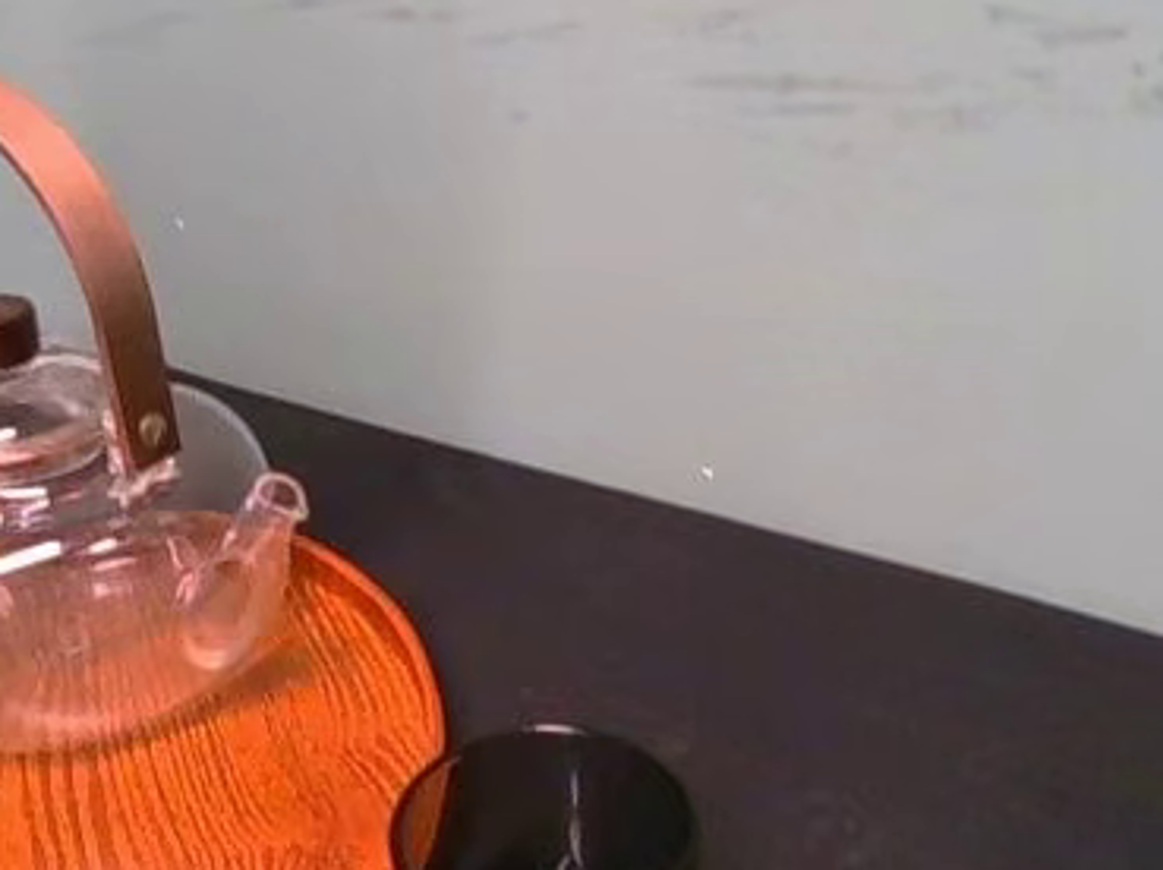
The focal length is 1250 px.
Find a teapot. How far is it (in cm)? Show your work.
Location: (52, 559)
Edge pixels: (52, 750), (68, 132)
Span in the image = √((68 - 52)² + (750 - 132)²) = 618 px
Real span ≈ 17.0 cm
Depth = focal length × real span / span in the image = 1250 × 17.0 / 618 = 34.4 cm
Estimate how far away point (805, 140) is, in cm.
41.2
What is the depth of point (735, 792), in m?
0.352
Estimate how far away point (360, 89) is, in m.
0.508
